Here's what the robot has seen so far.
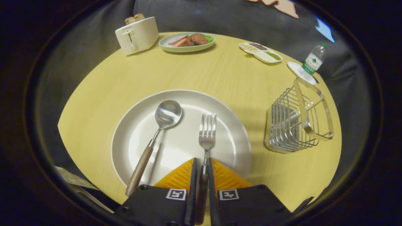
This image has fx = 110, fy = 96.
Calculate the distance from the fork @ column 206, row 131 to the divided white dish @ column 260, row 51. 395 millimeters
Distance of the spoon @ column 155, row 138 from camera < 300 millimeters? yes
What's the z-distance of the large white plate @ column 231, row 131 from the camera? 175 millimeters
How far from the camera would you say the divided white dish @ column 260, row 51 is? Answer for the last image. 320 millimeters
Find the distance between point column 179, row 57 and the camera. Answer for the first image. 308 millimeters
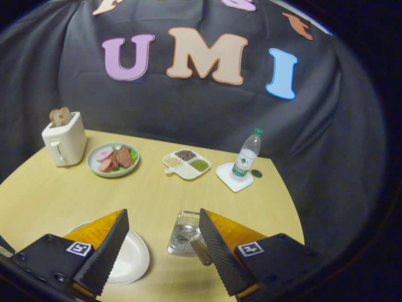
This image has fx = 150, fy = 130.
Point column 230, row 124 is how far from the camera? 681 millimeters
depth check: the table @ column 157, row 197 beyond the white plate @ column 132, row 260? yes
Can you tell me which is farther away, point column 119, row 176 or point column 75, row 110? point column 75, row 110
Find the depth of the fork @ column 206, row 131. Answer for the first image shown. 178 millimeters
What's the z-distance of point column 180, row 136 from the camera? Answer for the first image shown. 178 millimeters
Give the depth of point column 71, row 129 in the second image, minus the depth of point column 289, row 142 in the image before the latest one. 254 millimeters
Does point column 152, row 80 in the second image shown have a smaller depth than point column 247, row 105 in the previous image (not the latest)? no
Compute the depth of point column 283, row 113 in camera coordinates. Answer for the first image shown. 152 millimeters
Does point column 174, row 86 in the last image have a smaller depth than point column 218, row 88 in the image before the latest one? no
